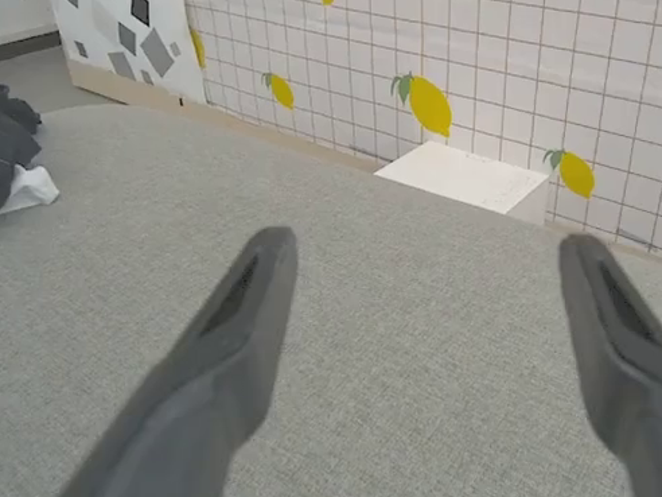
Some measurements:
Depth-wise, which is further back, the spot at (382,163) or the spot at (174,214)?
A: the spot at (174,214)
B: the spot at (382,163)
B
Report the point-to-point distance between the spot at (584,476) and the spot at (382,163).
A: 88 cm
B: 40 cm
A
How far away does the spot at (487,317) sit from the point where this was shot?
A: 34 cm
B: 69 cm
A
How far does the spot at (584,476) lie from the point of view of this shot?
A: 80 cm
B: 55 cm
C: 26 cm
D: 38 cm
C
How far away does the spot at (132,201) sit from the point where this was shot?
A: 17 cm
B: 48 cm
C: 28 cm
D: 81 cm
B
distance the spot at (132,201) and the spot at (487,317)
A: 27 cm
B: 39 cm
A
